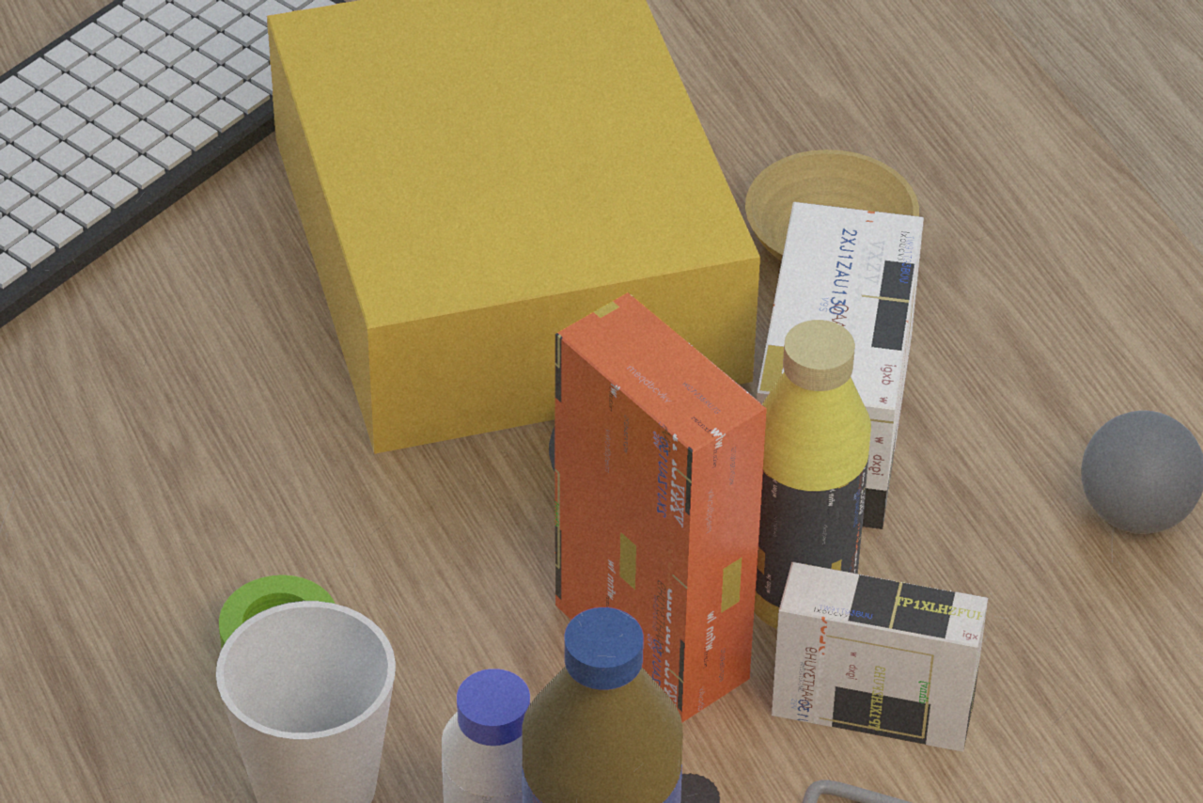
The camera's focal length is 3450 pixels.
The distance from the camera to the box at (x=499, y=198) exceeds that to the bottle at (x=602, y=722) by 1 ft.
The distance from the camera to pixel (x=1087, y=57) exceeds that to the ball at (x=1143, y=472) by 4 ft.
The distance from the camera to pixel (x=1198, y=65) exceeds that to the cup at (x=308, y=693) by 5 ft.
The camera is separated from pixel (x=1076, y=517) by 5 ft.
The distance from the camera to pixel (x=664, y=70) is 6 ft.
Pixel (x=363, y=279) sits 5 ft from the camera.
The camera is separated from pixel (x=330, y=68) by 6 ft.
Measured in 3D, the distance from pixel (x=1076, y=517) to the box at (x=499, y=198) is 1 ft.
